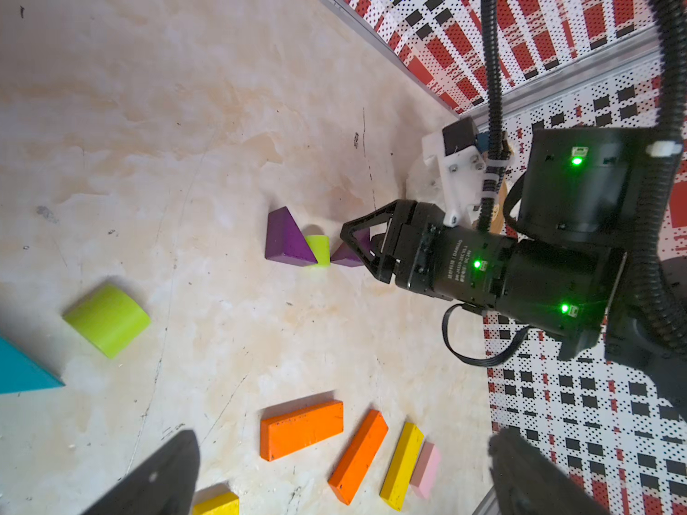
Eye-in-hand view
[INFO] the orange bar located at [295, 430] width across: 1.3 in.
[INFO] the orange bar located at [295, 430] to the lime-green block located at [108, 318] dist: 6.8 in.
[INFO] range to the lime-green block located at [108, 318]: 7.4 in.
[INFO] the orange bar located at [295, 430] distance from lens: 11.0 in.
